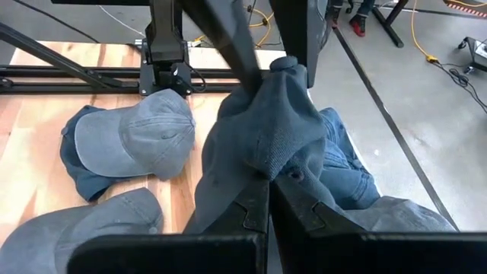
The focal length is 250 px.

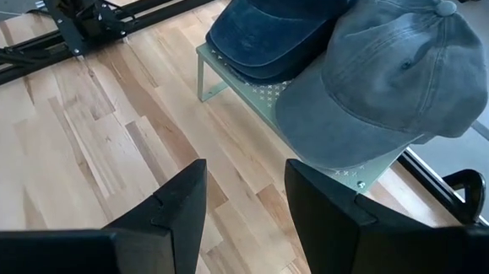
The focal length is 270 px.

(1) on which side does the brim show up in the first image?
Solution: left
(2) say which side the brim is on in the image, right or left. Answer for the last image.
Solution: right
